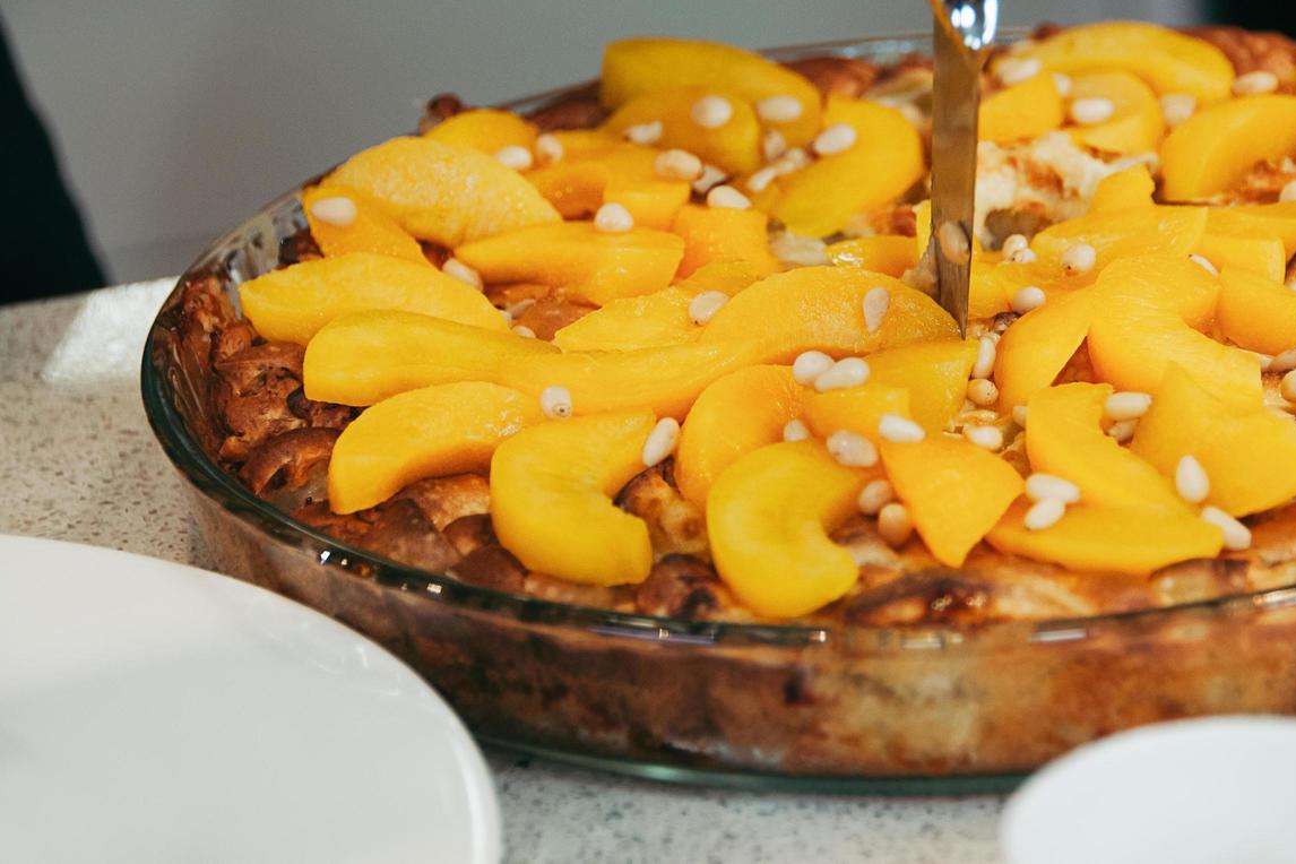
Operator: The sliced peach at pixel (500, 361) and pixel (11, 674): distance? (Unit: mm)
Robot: approximately 92 mm
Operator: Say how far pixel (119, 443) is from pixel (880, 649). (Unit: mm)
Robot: approximately 204 mm
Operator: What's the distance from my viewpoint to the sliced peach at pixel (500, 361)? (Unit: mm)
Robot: approximately 416 mm
